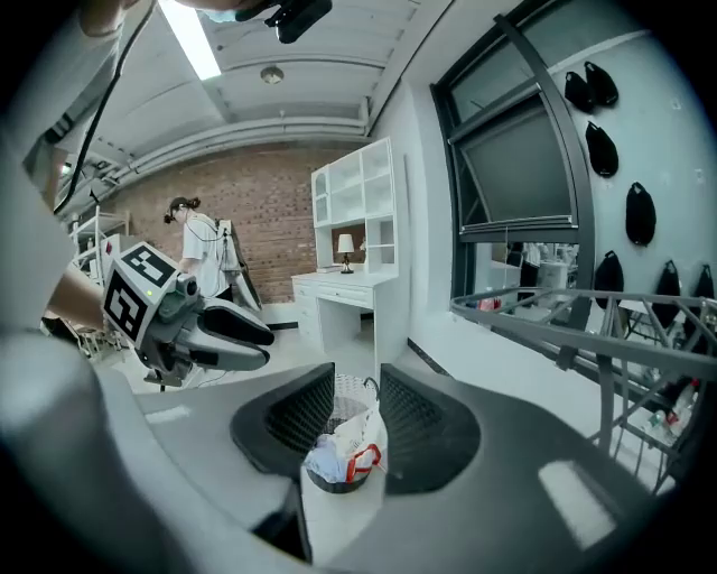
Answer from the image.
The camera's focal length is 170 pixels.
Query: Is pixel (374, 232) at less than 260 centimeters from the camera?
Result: yes
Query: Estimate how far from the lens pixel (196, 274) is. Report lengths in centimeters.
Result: 102.7 centimeters or so.
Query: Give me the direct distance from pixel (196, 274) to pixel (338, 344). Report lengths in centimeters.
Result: They're about 143.7 centimeters apart.
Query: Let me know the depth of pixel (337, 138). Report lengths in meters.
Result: The camera is 1.861 meters from pixel (337, 138).
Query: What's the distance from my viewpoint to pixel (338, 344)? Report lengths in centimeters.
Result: The depth is 169.8 centimeters.
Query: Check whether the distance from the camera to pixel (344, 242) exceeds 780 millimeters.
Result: yes
